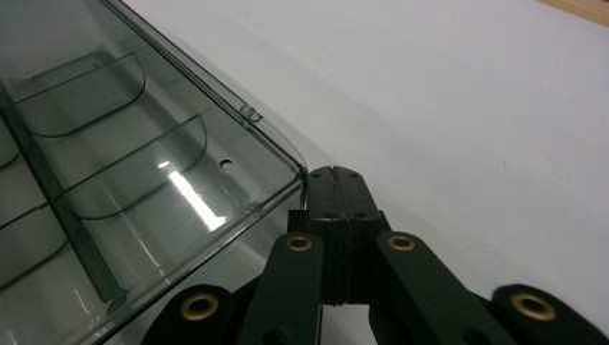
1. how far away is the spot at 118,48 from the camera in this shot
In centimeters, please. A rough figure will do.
20
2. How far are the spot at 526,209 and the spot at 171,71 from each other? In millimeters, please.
195
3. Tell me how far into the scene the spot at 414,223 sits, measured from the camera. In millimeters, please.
128
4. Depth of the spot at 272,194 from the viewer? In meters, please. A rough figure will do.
0.12
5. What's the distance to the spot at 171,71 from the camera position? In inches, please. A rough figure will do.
7
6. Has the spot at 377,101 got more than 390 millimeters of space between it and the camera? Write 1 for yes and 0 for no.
0
